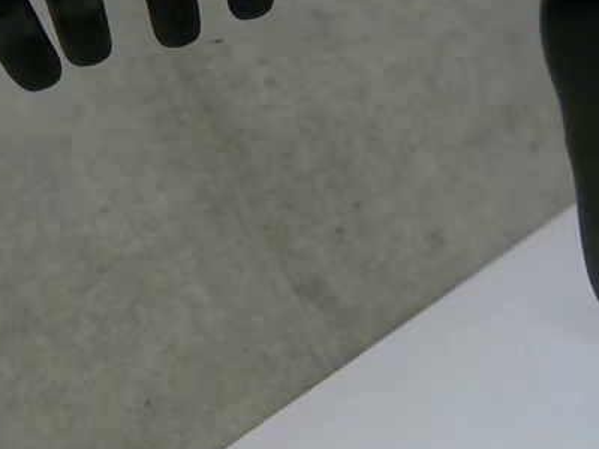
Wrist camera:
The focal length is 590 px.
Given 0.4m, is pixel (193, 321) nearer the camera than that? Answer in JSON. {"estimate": false}
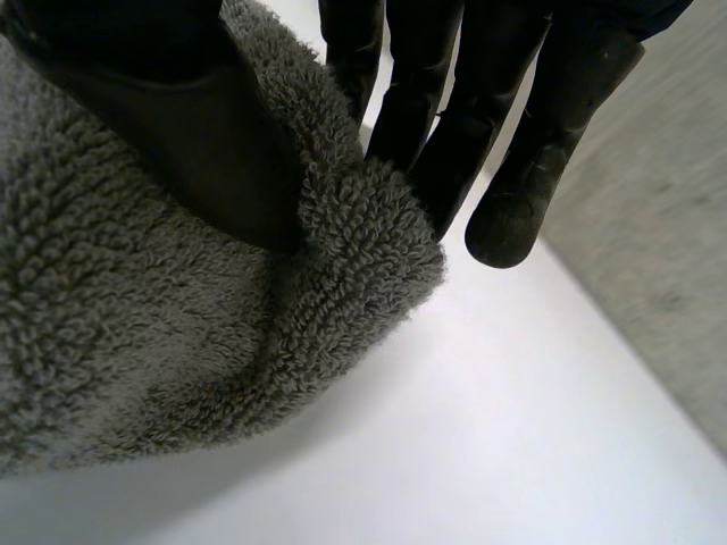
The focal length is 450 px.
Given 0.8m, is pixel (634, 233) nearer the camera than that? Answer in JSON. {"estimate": true}
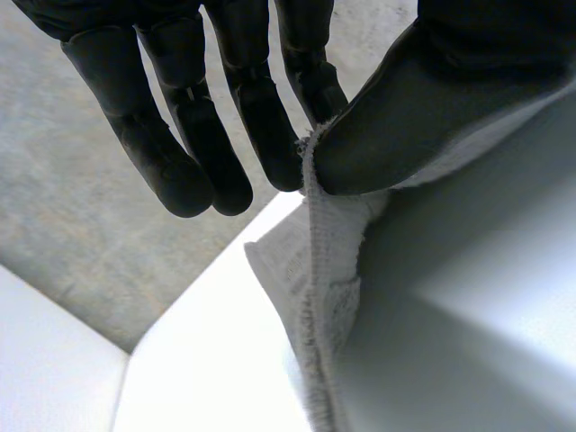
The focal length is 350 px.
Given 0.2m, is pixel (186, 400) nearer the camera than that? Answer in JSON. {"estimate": false}
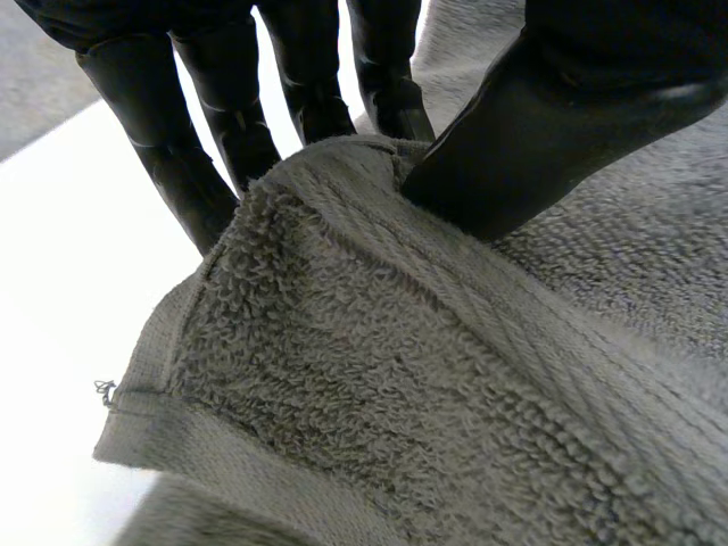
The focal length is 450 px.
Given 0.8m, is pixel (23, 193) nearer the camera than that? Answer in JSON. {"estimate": true}
